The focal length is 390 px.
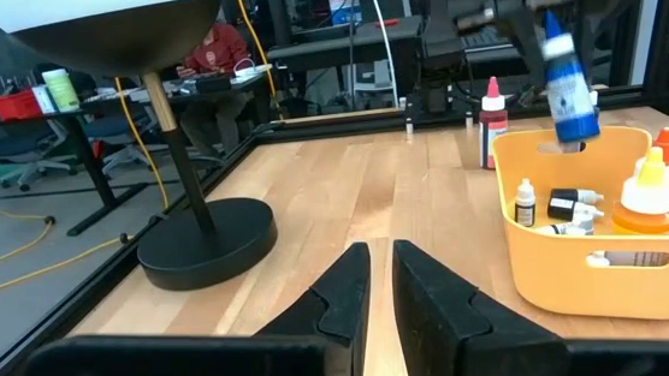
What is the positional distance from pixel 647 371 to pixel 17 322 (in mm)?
2135

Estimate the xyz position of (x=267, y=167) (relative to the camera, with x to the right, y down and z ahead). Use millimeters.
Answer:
(-114, -35, 674)

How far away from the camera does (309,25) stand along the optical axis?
1.237 metres

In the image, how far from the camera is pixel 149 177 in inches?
115.06

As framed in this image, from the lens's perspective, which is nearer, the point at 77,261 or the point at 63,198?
the point at 77,261

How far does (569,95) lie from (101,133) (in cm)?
264.9

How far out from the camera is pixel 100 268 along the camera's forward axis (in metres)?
0.428

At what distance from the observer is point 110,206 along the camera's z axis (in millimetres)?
2503

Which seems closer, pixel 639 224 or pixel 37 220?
pixel 639 224

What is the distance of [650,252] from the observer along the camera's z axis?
0.251 meters

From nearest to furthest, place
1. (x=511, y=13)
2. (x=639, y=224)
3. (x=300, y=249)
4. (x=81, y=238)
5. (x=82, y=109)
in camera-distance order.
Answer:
1. (x=639, y=224)
2. (x=511, y=13)
3. (x=300, y=249)
4. (x=82, y=109)
5. (x=81, y=238)

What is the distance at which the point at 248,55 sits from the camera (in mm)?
2192

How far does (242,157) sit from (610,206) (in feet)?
1.878

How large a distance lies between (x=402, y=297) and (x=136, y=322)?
34.9 cm

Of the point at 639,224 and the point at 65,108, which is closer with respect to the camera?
the point at 639,224

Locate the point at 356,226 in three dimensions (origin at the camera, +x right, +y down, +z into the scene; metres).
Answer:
(0.026, 0.044, 0.449)

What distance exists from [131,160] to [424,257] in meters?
3.368

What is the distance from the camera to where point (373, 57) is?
1.051 metres

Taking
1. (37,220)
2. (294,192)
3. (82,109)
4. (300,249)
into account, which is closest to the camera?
(300,249)

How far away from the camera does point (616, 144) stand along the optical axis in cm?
38.6

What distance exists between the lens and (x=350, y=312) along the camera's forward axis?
6.4 cm

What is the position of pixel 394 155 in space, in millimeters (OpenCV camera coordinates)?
(97, -53, 633)

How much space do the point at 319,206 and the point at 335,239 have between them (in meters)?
0.090
